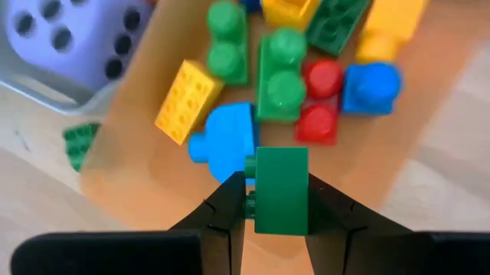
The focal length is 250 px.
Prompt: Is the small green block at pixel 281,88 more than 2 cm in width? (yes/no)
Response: yes

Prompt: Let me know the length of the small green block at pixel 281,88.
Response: around 6.4 cm

